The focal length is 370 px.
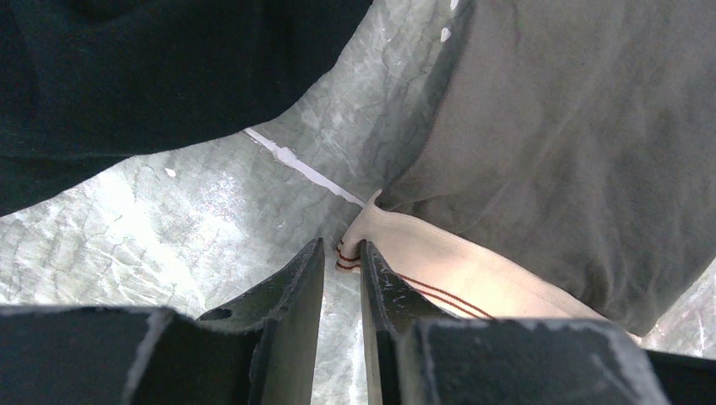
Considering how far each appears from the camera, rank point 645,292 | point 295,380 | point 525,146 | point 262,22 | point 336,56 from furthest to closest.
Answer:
point 645,292 > point 525,146 > point 336,56 > point 262,22 > point 295,380

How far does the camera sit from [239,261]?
0.488 feet

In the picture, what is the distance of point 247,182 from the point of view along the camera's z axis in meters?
0.137

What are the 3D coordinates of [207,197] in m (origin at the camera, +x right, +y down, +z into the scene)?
(-0.056, -0.003, 0.137)

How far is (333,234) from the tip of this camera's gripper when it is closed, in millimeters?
7

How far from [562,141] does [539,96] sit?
0.024 m

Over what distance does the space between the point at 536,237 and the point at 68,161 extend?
17.6 centimetres

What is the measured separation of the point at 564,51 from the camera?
0.449ft

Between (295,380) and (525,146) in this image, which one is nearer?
(295,380)

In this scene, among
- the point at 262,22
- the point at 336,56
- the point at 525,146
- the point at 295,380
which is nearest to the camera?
the point at 295,380

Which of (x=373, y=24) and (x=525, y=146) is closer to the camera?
(x=373, y=24)

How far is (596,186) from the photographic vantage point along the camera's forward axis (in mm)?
159

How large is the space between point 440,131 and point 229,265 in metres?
0.098

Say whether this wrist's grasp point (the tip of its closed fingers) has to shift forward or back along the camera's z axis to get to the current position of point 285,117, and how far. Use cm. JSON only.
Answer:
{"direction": "back", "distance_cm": 1.8}

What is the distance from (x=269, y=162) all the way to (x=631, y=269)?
0.176 metres

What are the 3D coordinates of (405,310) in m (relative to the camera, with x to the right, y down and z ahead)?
(0.010, 0.023, 0.078)

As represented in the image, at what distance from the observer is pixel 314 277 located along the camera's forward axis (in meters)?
0.117

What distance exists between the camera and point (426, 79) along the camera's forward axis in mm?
135

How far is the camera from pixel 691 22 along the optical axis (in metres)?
0.143

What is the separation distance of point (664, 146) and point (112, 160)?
0.219m

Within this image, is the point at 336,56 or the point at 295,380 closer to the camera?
the point at 295,380

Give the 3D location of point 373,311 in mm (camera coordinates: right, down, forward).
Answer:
(4, 23, 79)

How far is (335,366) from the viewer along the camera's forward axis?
0.587 ft

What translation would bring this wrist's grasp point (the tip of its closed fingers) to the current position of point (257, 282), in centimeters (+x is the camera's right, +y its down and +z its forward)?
(-3.6, 1.5, 0.4)

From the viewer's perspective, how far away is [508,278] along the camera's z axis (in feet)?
0.530

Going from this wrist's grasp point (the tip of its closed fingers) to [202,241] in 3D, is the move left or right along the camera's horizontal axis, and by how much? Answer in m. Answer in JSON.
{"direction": "left", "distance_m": 0.055}

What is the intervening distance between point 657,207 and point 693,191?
19mm
